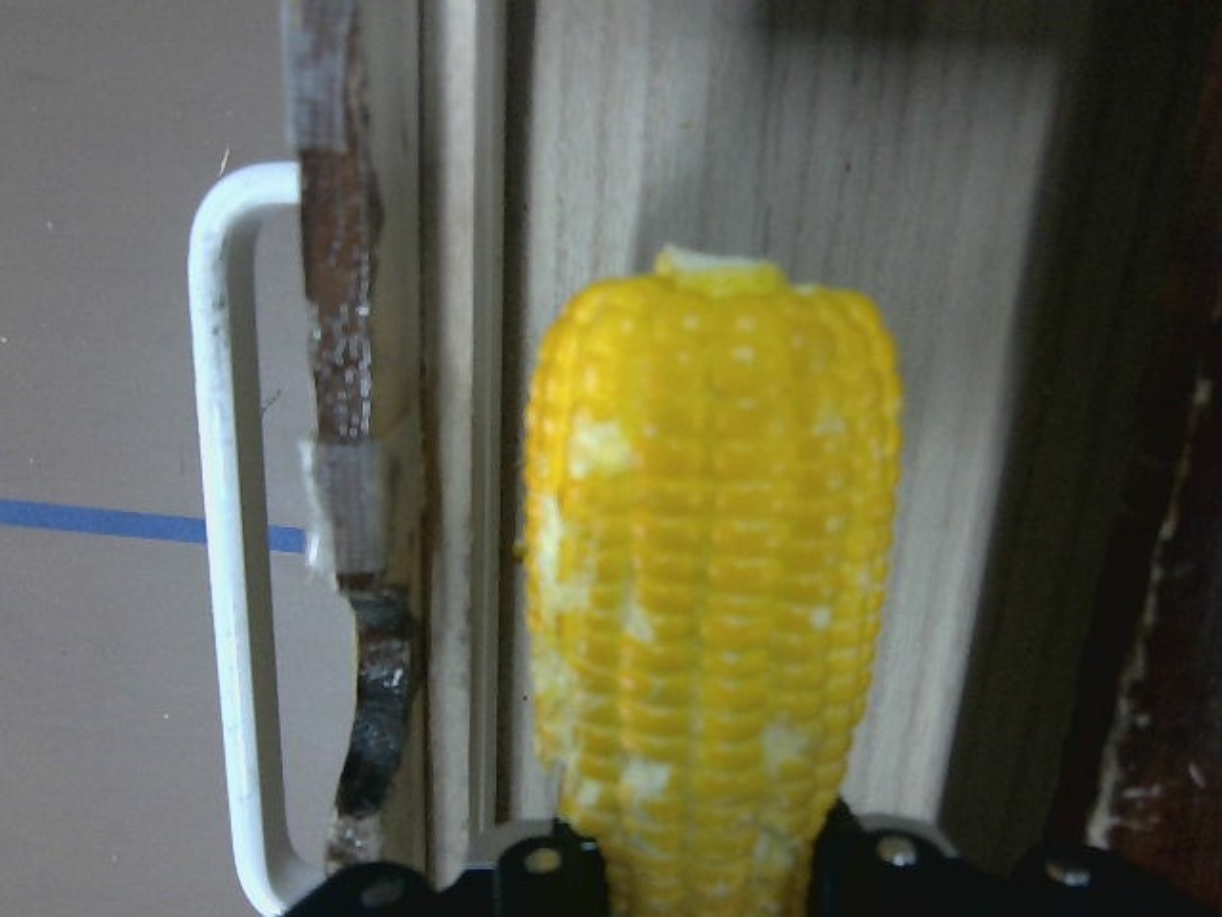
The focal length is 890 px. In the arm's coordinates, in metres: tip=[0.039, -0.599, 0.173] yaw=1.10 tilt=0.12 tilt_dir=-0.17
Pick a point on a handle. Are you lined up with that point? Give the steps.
Handle: at (273, 877)
Where the gripper would land: (684, 779)
Offset right in the picture ≈ -0.091 m
Offset up in the picture ≈ -0.044 m
Picture right, in the arm's axes = (cos(yaw), sin(yaw)) = (cos(1.10), sin(1.10)) = (0.454, 0.891)
Picture up, in the arm's axes = (-sin(yaw), cos(yaw)) = (-0.891, 0.454)
Move = offset right × picture right + offset up × picture up = -0.091 × (0.454, 0.891) + (-0.044) × (-0.891, 0.454) = (-0.002, -0.101) m
Goal = tip + move = (0.039, -0.599) + (-0.002, -0.101) = (0.037, -0.700) m
Length of the move = √((-0.002)² + (-0.101)²) = 0.101 m
Lined up (within 0.02 m)? 0.101 ≥ 0.02, so no
